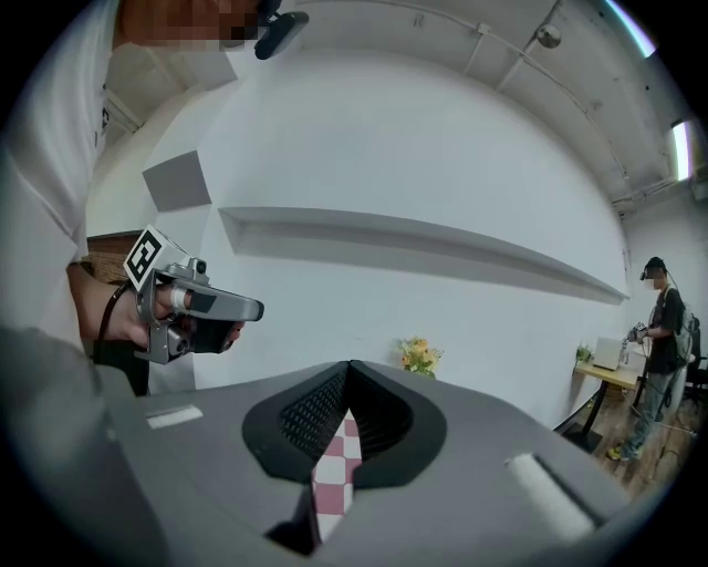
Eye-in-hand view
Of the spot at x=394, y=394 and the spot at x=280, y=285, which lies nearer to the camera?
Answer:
spot at x=394, y=394
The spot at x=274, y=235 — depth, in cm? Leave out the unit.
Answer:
67.8
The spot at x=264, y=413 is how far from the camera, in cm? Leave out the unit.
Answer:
4.7
